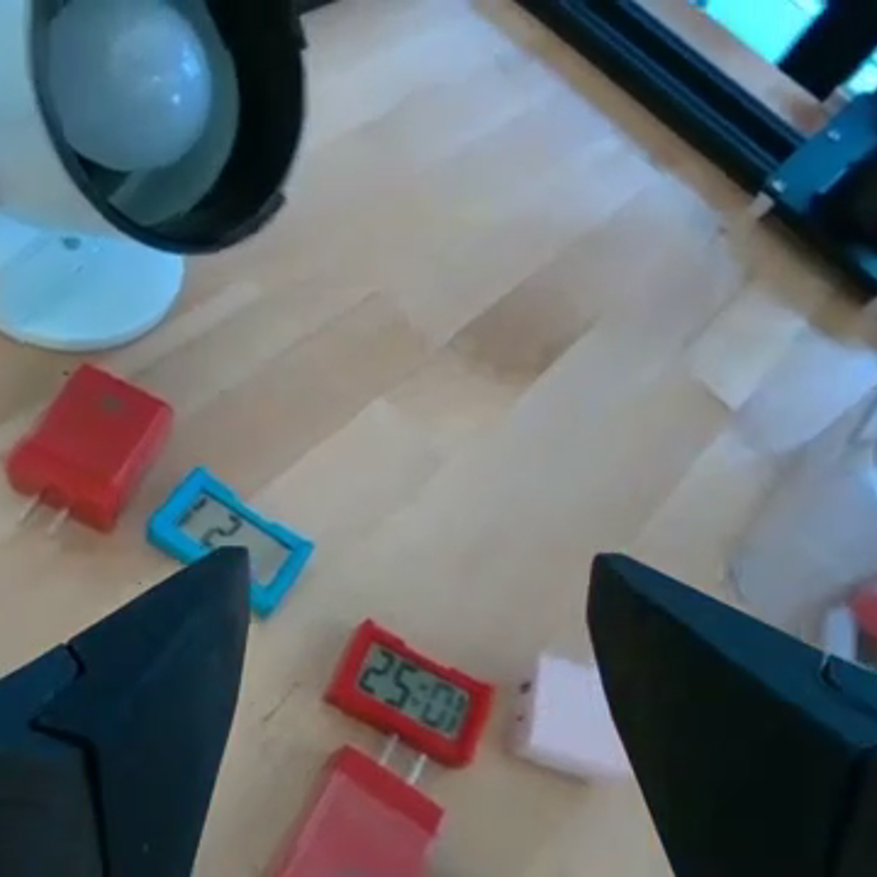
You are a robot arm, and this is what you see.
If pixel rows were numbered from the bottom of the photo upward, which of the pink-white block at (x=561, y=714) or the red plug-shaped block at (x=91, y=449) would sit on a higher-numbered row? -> the red plug-shaped block
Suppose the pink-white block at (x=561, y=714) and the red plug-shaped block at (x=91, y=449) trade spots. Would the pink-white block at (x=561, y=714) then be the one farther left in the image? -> yes
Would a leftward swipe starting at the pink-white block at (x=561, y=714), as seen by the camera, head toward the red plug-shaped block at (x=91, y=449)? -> yes
